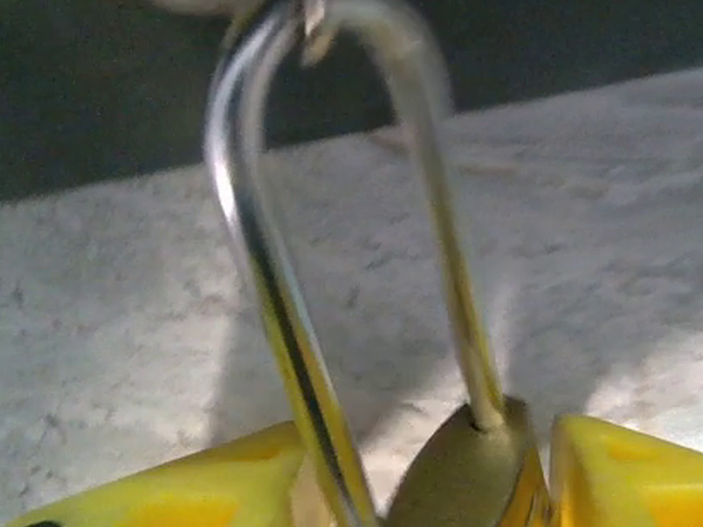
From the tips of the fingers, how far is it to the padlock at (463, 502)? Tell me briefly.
Around 1.7cm to the padlock at (463, 502).

